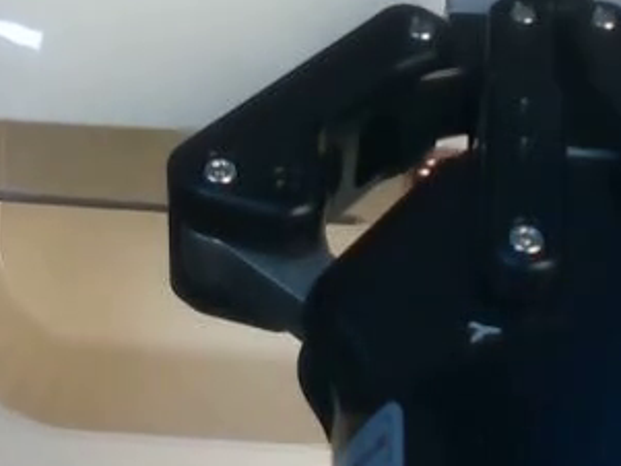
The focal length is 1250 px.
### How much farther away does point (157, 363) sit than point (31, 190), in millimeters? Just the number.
227

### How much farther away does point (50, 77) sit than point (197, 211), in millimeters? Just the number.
142

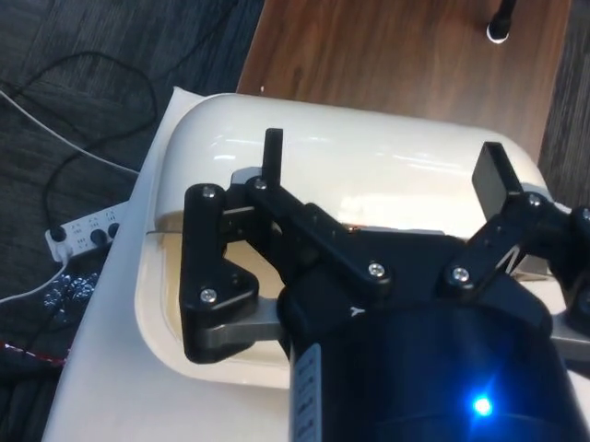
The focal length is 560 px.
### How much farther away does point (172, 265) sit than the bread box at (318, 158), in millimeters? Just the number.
72

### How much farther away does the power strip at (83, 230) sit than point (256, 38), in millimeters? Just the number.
698

